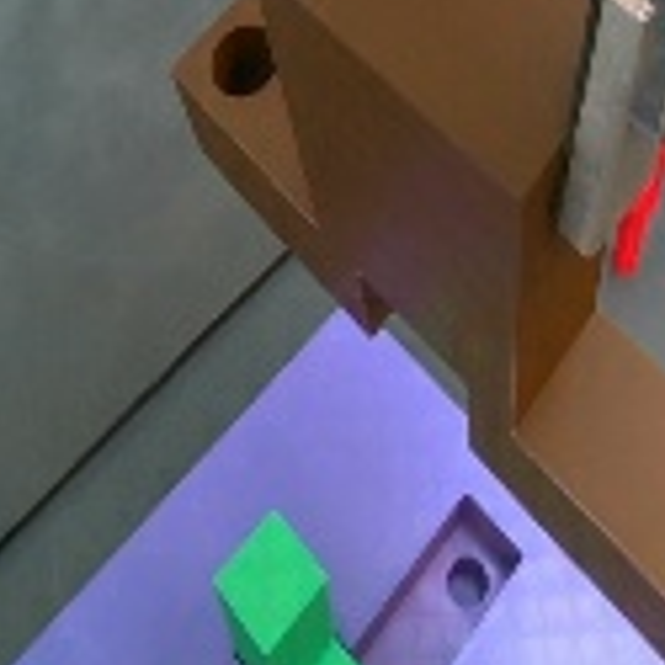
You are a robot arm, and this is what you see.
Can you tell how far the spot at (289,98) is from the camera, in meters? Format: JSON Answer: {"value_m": 0.186}
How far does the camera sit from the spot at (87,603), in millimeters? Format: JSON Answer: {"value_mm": 375}
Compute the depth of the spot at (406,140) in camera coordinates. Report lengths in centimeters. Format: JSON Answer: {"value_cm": 14.9}
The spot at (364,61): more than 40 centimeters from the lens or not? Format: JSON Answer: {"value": false}
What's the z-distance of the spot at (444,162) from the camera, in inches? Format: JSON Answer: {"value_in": 5.6}
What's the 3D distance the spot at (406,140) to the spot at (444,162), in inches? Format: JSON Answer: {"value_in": 0.4}
